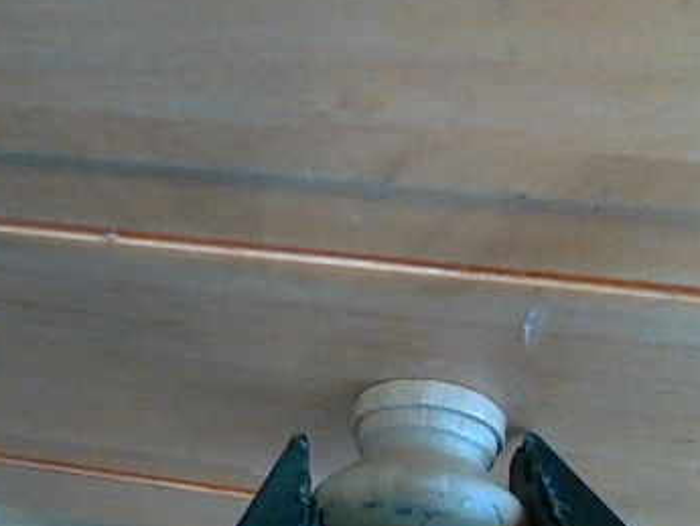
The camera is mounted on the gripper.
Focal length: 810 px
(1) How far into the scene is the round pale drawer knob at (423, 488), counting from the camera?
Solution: Approx. 8.1 centimeters.
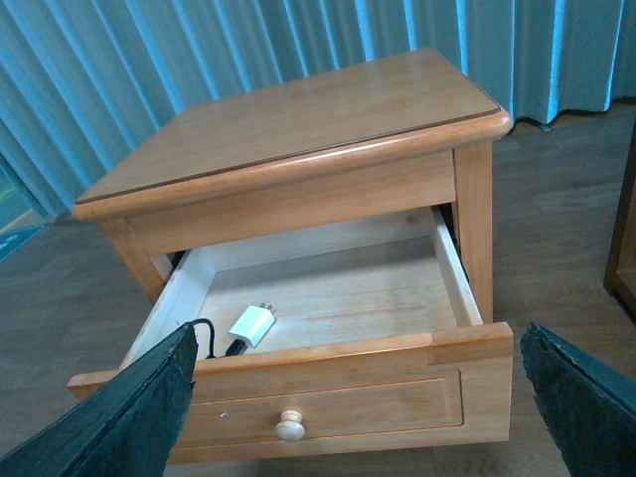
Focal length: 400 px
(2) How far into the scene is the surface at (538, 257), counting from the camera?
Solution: Approx. 87.6 centimeters.
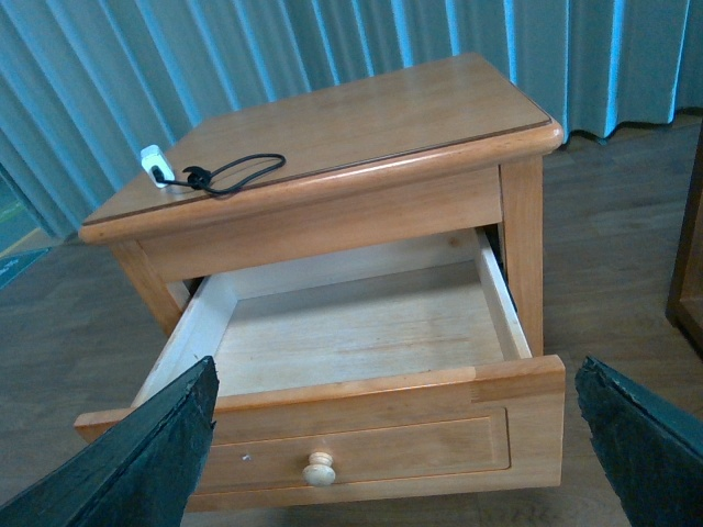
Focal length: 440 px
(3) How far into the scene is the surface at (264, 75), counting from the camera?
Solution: Approx. 133.7 centimeters.
